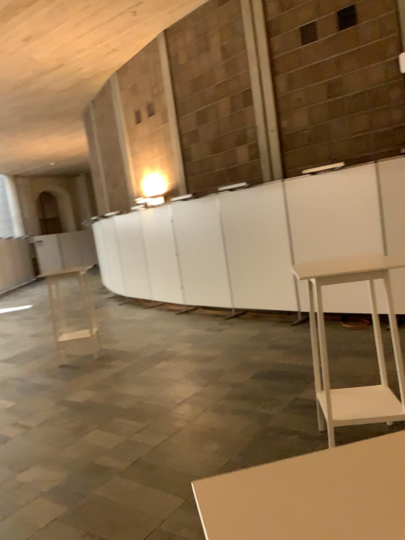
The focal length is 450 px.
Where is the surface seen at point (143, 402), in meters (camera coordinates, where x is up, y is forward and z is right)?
(-1.24, 4.04, -0.52)

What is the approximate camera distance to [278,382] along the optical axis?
4.09 m

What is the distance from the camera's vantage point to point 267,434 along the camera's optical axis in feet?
10.4

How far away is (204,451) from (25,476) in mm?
1224

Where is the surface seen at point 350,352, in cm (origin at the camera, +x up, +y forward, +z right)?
(-88, 452, 148)

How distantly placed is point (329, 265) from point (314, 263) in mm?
94

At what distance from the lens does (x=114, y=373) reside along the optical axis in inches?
195

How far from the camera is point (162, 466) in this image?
2.96 metres

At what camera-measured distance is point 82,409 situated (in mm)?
4102

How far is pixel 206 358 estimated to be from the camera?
4984 millimetres

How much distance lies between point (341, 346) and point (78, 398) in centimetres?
273

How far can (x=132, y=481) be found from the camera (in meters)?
2.83

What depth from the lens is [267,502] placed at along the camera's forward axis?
0.63 meters

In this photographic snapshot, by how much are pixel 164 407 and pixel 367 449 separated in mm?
3353

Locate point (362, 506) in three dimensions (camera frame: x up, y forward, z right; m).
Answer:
(-0.32, 0.59, 0.21)

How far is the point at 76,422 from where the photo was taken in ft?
12.6
